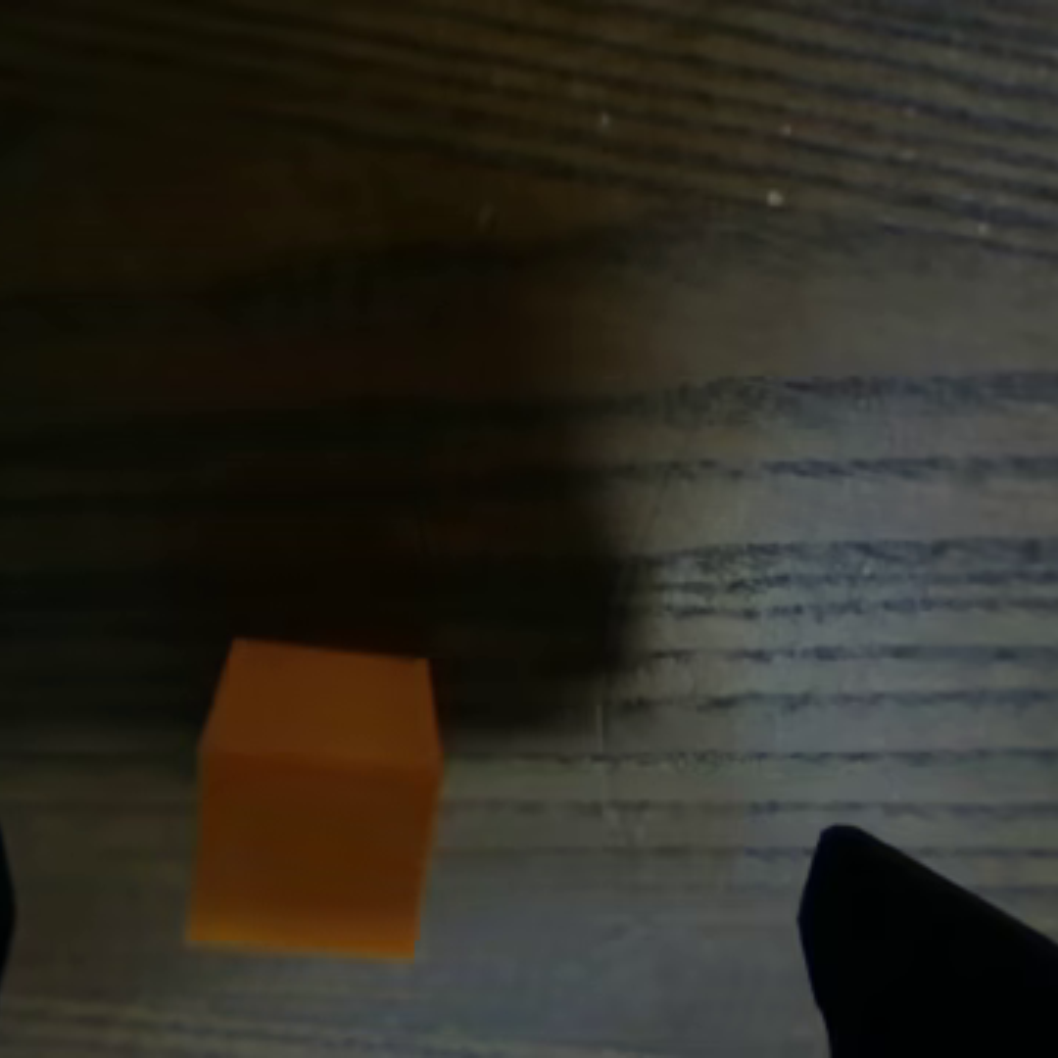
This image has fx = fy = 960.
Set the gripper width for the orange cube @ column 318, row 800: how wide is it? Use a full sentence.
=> The orange cube @ column 318, row 800 is roughly 2.4 centimeters across.
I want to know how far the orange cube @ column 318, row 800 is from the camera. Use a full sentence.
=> The distance from the camera to the orange cube @ column 318, row 800 is 9.8 centimeters.
